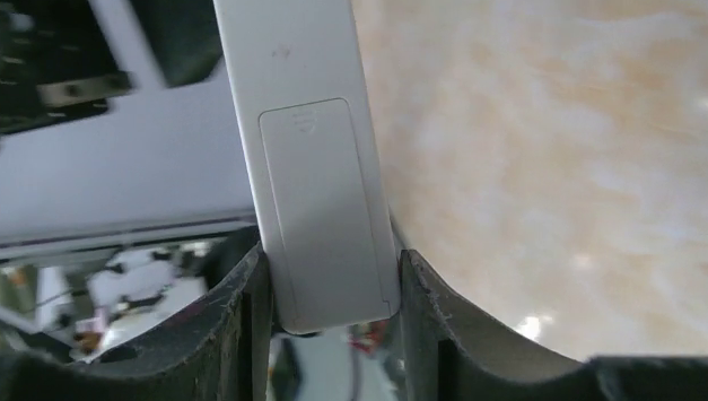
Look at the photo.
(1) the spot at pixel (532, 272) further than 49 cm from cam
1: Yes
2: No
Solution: 2
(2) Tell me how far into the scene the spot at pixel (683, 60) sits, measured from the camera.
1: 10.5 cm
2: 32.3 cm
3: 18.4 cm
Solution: 3
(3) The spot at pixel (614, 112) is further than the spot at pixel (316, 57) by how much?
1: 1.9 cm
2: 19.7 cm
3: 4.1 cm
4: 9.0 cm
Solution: 4
